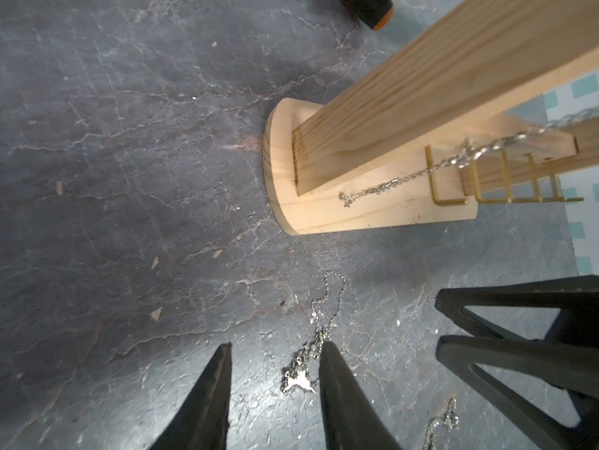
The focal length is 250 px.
Query: Tell me whether the light-wood jewelry display stand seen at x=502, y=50 is above or below the gripper axis in the wrist view, and how far. Round it.
Result: up by 10 cm
